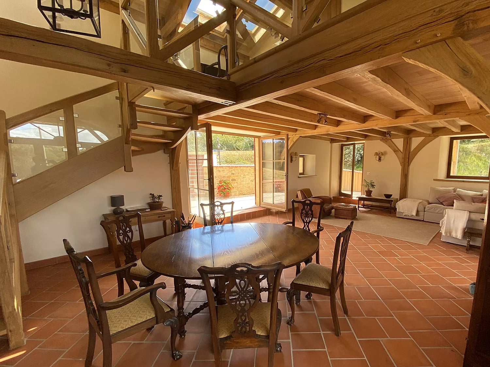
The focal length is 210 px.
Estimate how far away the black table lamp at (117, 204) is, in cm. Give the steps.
Edge pixels: (117, 194), (117, 214)
Actual span ≈ 32.5 cm
Span in pixels = 214 - 194 = 20 px
Depth = focal length × actual span / span in pixels = 210 × 32.5 / 20 = 341.2 cm
